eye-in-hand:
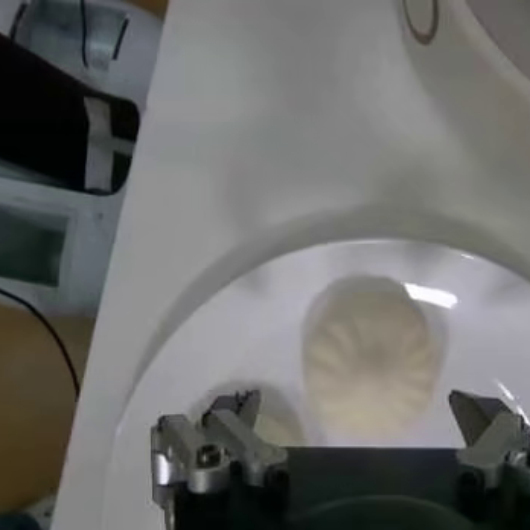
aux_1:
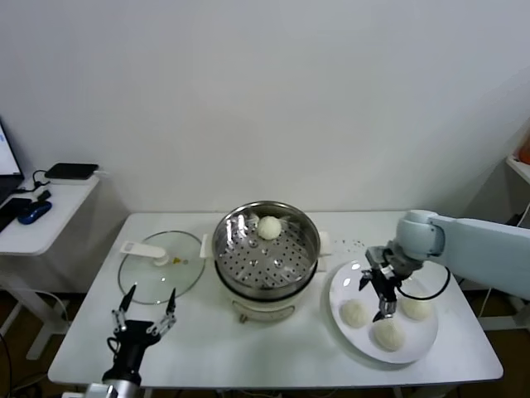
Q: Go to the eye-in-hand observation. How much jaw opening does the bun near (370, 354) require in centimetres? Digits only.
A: 8.6
